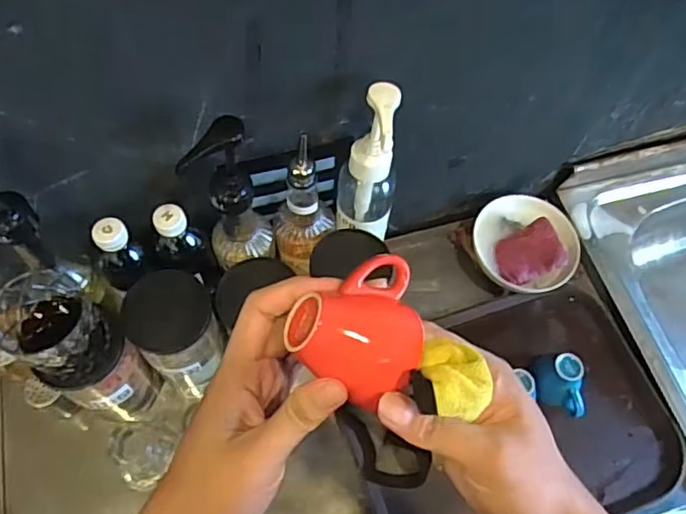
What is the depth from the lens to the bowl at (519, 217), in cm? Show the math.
Opposite edges: (472, 243), (580, 244)
Actual size parallel to the image plane ≈ 15.3 cm
Size in the image = √((580 - 472)² + (244 - 243)²) = 108 px
Focal length ≈ 580 px
Depth = focal length × actual size / size in the image = 580 × 15.3 / 108 = 82.2 cm
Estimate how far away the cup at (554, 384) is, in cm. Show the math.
Opposite edges: (570, 352), (571, 416)
Actual size parallel to the image plane ≈ 8.1 cm
Size in the image = √((571 - 570)² + (416 - 352)²) = 64 px
Depth = focal length × actual size / size in the image = 580 × 8.1 / 64 = 73.4 cm
